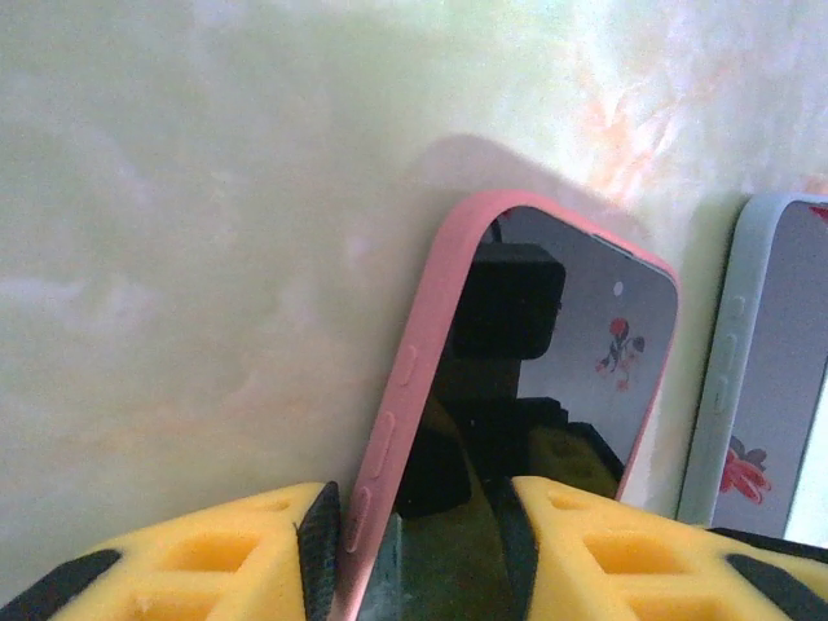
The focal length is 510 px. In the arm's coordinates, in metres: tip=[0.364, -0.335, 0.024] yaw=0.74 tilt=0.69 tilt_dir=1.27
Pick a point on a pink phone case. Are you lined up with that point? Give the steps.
Pink phone case: pixel (470, 219)
Going straight down, the gripper lands at: (419, 469)
Gap right in the picture ≈ 0.007 m
Gap up in the picture ≈ 0.046 m
Picture right, in the arm's axes = (cos(yaw), sin(yaw)) = (cos(0.74), sin(0.74)) = (0.738, 0.674)
Picture up, in the arm's axes = (-sin(yaw), cos(yaw)) = (-0.674, 0.738)
Move = gap right * picture right + gap up * picture up = 0.007 * (0.738, 0.674) + 0.046 * (-0.674, 0.738) = (-0.026, 0.039) m
Target = tip + move = (0.364, -0.335) + (-0.026, 0.039) = (0.338, -0.296) m
Length of the move = sqrt((-0.026)^2 + 0.039^2) = 0.047 m
Lined up (within 0.02 m)? 0.047 >= 0.02, so no
